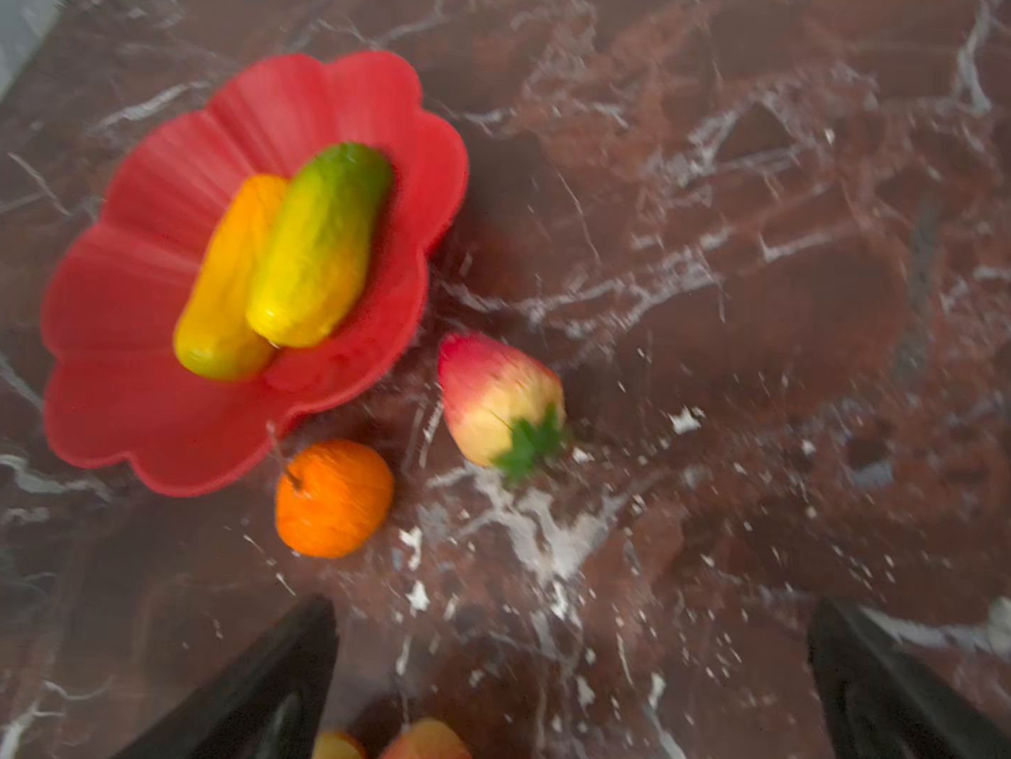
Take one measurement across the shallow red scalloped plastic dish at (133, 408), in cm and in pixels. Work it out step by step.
Actual size: about 24.8 cm
Opposite edges: (44, 408), (451, 128)
Apparent size = sqrt((451 - 44)^2 + (408 - 128)^2) = 494 px
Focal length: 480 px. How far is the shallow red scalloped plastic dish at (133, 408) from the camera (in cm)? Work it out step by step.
Depth = focal length * actual size / apparent size = 480 * 24.8 / 494 = 24.1 cm
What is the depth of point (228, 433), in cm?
23.9
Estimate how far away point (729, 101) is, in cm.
28.1
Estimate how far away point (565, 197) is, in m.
0.282
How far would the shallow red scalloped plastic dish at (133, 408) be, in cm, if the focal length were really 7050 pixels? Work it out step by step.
Depth = focal length * actual size / apparent size = 7050 * 24.8 / 494 = 353.9 cm
